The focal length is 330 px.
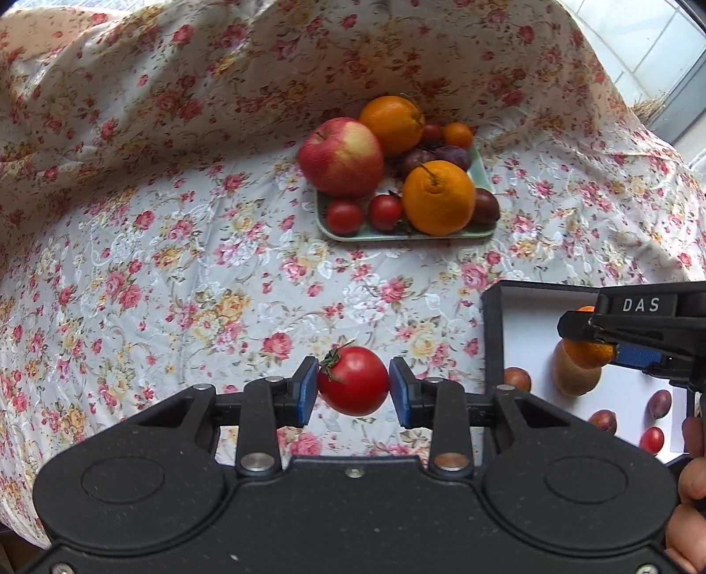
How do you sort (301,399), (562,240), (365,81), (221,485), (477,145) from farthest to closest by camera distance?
(477,145)
(562,240)
(365,81)
(301,399)
(221,485)

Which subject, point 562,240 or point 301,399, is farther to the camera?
point 562,240

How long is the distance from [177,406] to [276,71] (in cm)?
29.4

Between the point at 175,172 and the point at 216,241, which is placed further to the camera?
the point at 175,172

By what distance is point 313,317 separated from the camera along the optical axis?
27.4cm

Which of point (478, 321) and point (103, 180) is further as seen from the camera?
point (103, 180)

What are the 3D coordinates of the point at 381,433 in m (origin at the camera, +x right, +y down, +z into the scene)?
(0.020, 0.118, 0.247)

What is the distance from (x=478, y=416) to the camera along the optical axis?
3.62 inches

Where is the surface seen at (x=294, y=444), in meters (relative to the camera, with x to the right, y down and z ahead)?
(-0.050, 0.126, 0.240)

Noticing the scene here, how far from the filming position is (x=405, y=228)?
0.29 meters

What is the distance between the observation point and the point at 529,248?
12.02 inches

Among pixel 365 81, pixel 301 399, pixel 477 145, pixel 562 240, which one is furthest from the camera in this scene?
pixel 477 145

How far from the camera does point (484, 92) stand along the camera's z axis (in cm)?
30.4

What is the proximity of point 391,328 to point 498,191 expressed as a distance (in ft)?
0.65

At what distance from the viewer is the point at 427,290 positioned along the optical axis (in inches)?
11.31

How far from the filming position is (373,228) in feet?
0.99

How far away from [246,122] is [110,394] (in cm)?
30.6

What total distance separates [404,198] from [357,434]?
20.1 cm

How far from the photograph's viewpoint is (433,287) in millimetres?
289

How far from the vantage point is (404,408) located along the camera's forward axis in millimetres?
105

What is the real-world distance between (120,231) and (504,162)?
0.45m

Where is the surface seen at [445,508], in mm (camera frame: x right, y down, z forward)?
(16, 39, 47)

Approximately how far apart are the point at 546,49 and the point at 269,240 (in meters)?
0.38
